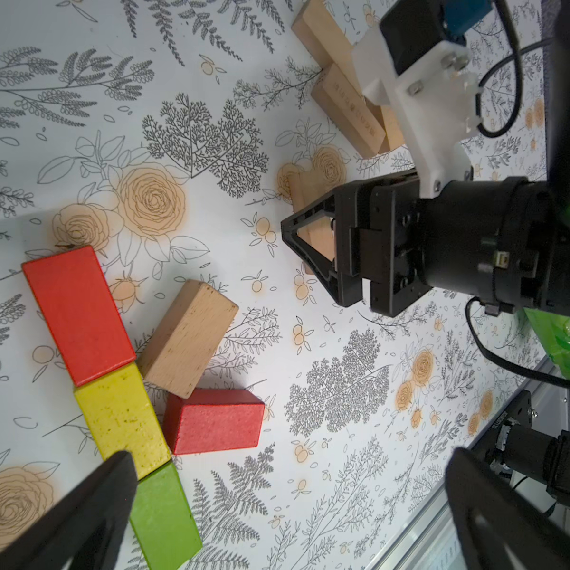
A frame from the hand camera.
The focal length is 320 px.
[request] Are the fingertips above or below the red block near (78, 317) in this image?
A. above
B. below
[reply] B
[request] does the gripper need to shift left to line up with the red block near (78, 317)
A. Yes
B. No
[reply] A
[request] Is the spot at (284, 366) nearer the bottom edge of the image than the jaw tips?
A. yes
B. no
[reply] B
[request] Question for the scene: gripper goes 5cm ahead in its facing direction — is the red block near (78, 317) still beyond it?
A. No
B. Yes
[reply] B
